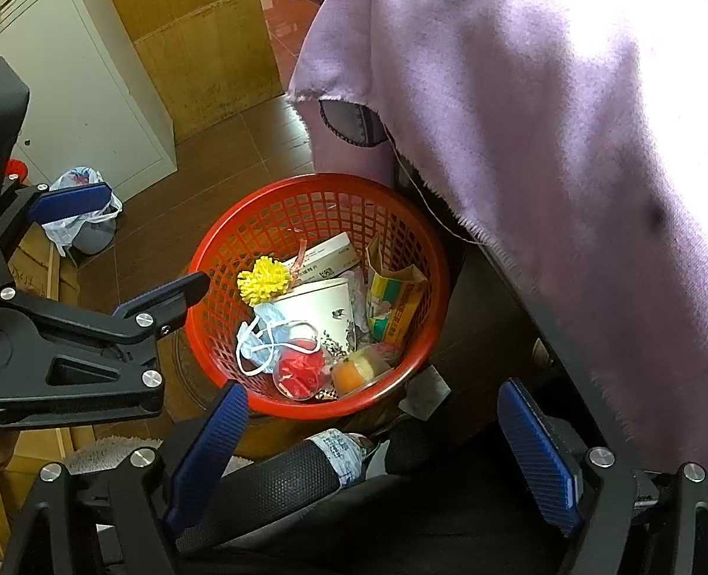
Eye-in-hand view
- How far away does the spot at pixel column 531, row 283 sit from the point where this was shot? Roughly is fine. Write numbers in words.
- Twelve centimetres.
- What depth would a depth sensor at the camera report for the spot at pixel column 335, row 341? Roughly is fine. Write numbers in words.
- Thirty-two centimetres.
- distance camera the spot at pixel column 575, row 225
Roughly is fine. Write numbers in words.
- Nine centimetres.
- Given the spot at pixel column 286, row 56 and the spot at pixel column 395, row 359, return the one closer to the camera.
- The spot at pixel column 395, row 359.
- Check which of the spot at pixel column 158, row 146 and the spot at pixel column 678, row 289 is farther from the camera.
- The spot at pixel column 158, row 146.
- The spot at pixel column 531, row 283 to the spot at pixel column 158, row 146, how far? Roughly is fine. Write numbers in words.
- One hundred twenty-eight centimetres.
